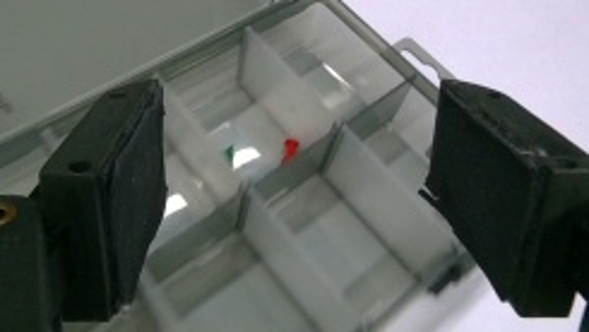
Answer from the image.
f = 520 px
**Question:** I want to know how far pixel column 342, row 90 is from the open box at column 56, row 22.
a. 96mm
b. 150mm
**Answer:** b

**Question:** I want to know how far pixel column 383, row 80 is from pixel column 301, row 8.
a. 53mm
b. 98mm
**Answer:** a

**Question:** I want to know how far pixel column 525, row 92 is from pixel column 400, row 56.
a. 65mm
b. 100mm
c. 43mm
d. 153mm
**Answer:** b

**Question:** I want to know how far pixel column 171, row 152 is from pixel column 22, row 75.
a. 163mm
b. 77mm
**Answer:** b

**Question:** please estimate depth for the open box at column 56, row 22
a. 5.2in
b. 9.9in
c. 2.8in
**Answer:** b

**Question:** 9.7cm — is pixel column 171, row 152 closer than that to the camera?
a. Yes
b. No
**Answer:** b

